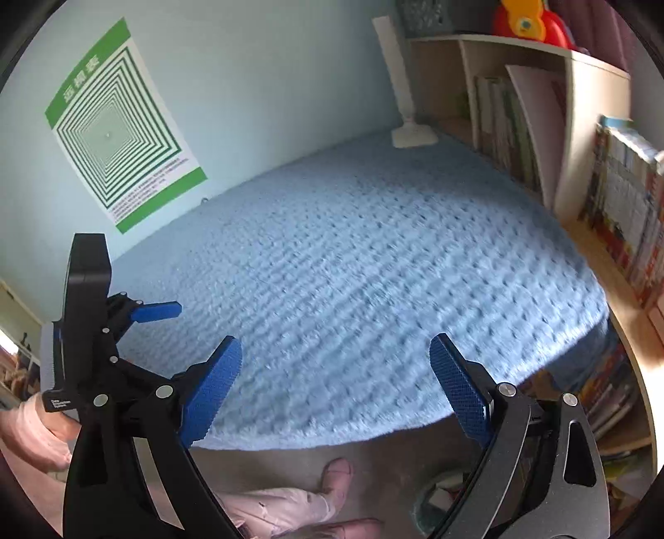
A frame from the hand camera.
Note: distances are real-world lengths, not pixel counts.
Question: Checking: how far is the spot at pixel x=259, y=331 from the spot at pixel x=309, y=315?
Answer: approx. 0.078 m

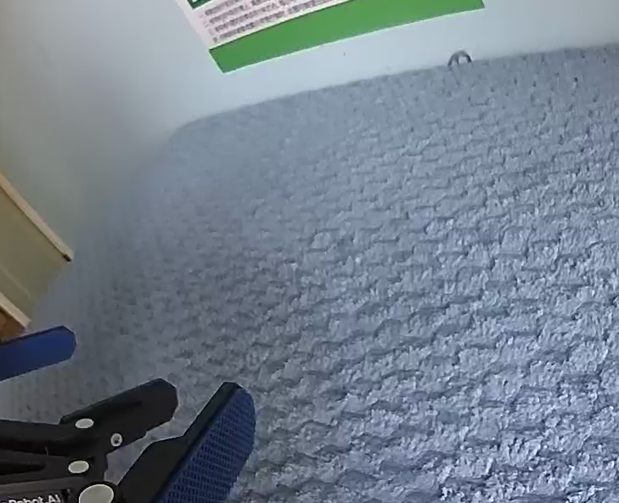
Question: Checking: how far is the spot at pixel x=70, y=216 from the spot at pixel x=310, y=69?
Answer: approx. 1.557 m

